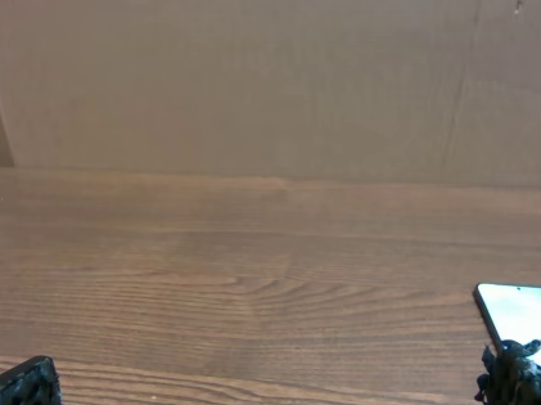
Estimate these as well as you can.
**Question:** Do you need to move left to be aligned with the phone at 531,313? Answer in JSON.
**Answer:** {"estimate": false}

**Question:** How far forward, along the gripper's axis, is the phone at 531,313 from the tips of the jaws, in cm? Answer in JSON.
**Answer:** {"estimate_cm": 21.2}

